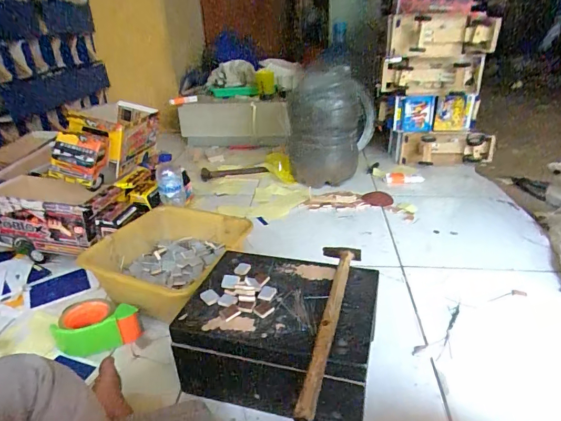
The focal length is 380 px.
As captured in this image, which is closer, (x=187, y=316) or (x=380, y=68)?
(x=187, y=316)

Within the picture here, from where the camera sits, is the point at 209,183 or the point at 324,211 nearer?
the point at 324,211

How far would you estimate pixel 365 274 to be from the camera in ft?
2.06

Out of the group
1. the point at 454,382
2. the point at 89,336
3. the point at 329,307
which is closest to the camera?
the point at 329,307

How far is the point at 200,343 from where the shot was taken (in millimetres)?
543

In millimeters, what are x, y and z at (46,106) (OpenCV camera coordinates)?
(-889, -396, 1459)

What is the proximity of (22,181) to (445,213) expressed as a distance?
112.6cm

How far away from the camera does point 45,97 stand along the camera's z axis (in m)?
1.46

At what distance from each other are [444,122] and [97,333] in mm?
1319

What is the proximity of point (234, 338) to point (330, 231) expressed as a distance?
1.901ft

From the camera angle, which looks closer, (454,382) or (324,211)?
(454,382)

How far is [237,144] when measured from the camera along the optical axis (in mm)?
1592

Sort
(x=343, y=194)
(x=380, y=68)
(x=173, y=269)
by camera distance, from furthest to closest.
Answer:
(x=380, y=68) → (x=343, y=194) → (x=173, y=269)

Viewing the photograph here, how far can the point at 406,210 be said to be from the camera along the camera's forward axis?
111.2 cm

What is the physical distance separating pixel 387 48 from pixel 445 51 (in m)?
0.20

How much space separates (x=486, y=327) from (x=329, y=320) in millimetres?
375

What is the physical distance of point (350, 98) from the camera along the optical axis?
114.5 centimetres

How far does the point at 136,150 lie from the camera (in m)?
1.04

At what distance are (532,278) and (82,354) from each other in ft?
2.96

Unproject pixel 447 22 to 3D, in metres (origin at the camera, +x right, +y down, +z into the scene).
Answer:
(0.583, -0.658, 1.345)

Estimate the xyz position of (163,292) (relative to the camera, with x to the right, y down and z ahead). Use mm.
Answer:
(-199, 140, 652)

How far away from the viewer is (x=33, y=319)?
77.0cm

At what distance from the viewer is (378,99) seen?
146.3 centimetres
